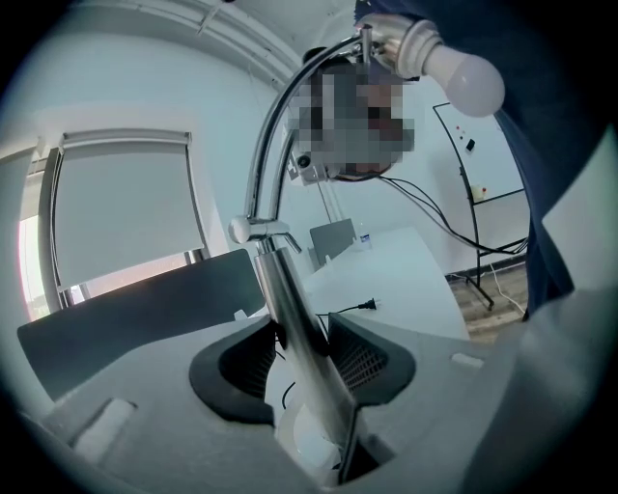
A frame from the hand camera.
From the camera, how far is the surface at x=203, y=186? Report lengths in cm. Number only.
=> 57.9
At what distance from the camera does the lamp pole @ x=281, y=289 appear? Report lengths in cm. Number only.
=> 9.7
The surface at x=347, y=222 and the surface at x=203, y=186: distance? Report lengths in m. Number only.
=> 1.166
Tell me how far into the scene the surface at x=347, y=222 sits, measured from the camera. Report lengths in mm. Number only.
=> 1354
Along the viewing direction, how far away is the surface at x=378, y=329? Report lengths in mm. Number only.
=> 75
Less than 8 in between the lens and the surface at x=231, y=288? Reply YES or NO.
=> NO
